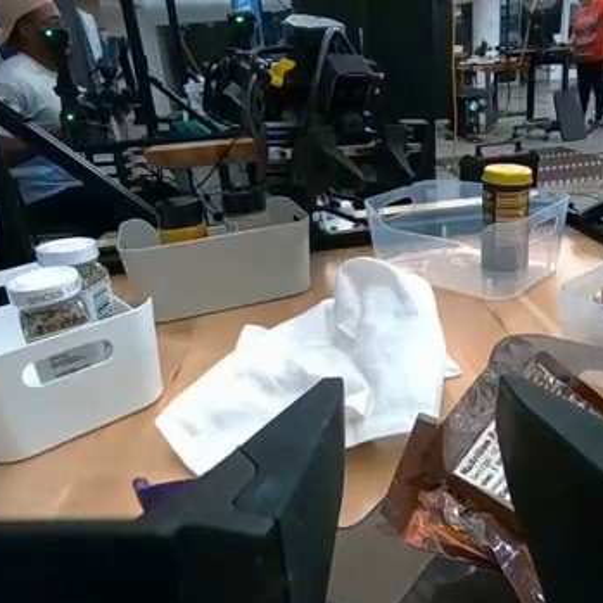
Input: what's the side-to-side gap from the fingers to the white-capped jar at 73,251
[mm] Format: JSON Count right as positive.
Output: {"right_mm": -239}
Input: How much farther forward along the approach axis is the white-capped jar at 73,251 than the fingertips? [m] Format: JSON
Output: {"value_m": 0.335}
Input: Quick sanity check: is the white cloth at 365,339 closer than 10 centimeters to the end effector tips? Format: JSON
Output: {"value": false}
